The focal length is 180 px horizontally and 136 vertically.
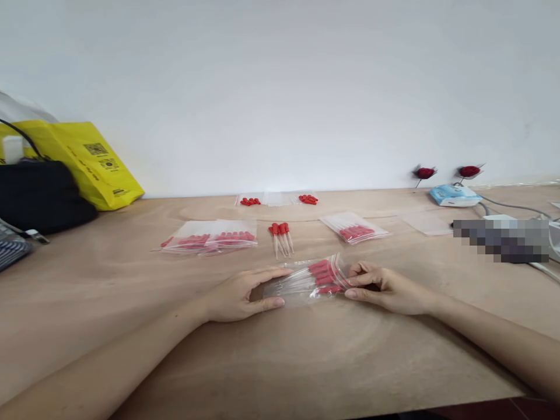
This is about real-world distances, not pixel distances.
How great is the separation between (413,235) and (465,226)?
0.467 feet

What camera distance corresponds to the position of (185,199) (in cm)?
66.0

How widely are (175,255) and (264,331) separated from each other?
24.6cm

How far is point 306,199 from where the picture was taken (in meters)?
0.588

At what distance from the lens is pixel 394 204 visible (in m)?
0.540

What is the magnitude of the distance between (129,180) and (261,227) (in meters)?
0.515

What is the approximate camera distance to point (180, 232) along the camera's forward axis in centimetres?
43.9

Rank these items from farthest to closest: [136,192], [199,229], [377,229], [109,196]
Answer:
[136,192] → [109,196] → [199,229] → [377,229]

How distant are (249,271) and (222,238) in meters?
0.142

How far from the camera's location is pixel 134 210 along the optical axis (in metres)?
0.605

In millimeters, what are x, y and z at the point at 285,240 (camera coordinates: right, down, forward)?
(12, 89, 399)

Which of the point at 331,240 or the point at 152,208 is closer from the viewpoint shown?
the point at 331,240

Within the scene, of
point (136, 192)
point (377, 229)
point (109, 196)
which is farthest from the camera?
point (136, 192)

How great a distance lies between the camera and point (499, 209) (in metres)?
0.482

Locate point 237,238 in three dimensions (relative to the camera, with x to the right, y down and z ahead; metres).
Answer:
(-0.088, 0.079, 0.397)

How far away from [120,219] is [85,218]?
99 millimetres

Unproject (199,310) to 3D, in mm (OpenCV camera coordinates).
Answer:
(-98, 165, 238)

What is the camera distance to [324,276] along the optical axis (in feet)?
0.989

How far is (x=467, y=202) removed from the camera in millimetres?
479

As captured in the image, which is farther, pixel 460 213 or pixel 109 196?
pixel 109 196

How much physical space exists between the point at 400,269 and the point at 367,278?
0.365 ft

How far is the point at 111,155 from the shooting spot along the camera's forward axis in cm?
59.8

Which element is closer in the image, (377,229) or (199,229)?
(377,229)
